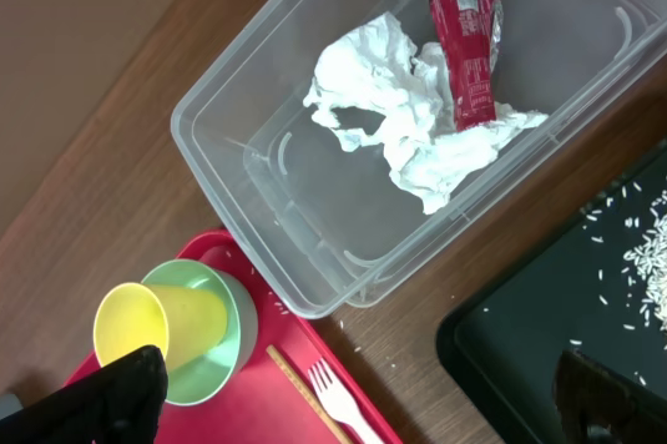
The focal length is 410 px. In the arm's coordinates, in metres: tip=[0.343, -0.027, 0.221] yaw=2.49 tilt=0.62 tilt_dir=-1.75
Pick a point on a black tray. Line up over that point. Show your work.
Black tray: pixel (505, 336)
Going straight down, the gripper lands at: (453, 296)
Error right in the picture ≈ 0.036 m
Error up in the picture ≈ -0.028 m
Picture right, in the arm's axes = (cos(yaw), sin(yaw)) = (cos(2.49), sin(2.49)) = (-0.795, 0.606)
Picture up, in the arm's axes = (-sin(yaw), cos(yaw)) = (-0.606, -0.795)
Move = error right × picture right + error up × picture up = 0.036 × (-0.795, 0.606) + (-0.028) × (-0.606, -0.795) = (-0.012, 0.044) m
Target = tip + move = (0.343, -0.027) + (-0.012, 0.044) = (0.331, 0.017) m
Length of the move = √((-0.012)² + 0.044²) = 0.046 m
Lined up before moving (within 0.02 m)? 0.046 ≥ 0.02, so no
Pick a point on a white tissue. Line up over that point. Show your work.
White tissue: pixel (364, 80)
Going straight down, the gripper lands at: (453, 296)
Error right in the picture ≈ -0.053 m
Error up in the picture ≈ 0.153 m
Picture right, in the arm's axes = (cos(yaw), sin(yaw)) = (cos(2.49), sin(2.49)) = (-0.795, 0.606)
Picture up, in the arm's axes = (-sin(yaw), cos(yaw)) = (-0.606, -0.795)
Move = error right × picture right + error up × picture up = -0.053 × (-0.795, 0.606) + 0.153 × (-0.606, -0.795) = (-0.051, -0.154) m
Target = tip + move = (0.343, -0.027) + (-0.051, -0.154) = (0.292, -0.181) m
Length of the move = √((-0.051)² + (-0.154)²) = 0.162 m
Lined up before moving (within 0.02 m)? 0.162 ≥ 0.02, so no
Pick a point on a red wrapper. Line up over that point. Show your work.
Red wrapper: pixel (471, 84)
Going straight down, the gripper lands at: (453, 296)
Error right in the picture ≈ 0.019 m
Error up in the picture ≈ 0.149 m
Picture right, in the arm's axes = (cos(yaw), sin(yaw)) = (cos(2.49), sin(2.49)) = (-0.795, 0.606)
Picture up, in the arm's axes = (-sin(yaw), cos(yaw)) = (-0.606, -0.795)
Move = error right × picture right + error up × picture up = 0.019 × (-0.795, 0.606) + 0.149 × (-0.606, -0.795) = (-0.105, -0.107) m
Target = tip + move = (0.343, -0.027) + (-0.105, -0.107) = (0.238, -0.134) m
Length of the move = √((-0.105)² + (-0.107)²) = 0.150 m
Lined up before moving (within 0.02 m)? 0.150 ≥ 0.02, so no
